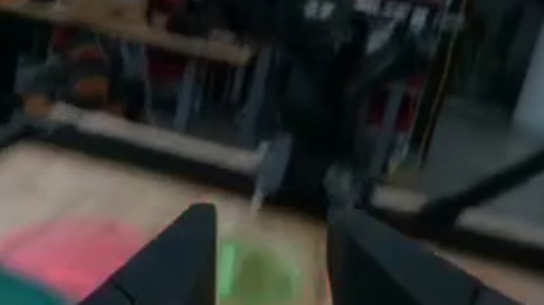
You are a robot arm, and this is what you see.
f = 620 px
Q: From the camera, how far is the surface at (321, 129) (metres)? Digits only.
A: 0.742
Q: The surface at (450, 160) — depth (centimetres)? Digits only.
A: 381.9
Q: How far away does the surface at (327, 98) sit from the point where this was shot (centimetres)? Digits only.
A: 72.3
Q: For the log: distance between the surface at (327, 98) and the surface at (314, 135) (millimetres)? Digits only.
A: 51
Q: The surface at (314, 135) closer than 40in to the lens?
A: Yes.
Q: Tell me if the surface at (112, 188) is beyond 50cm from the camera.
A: Yes.
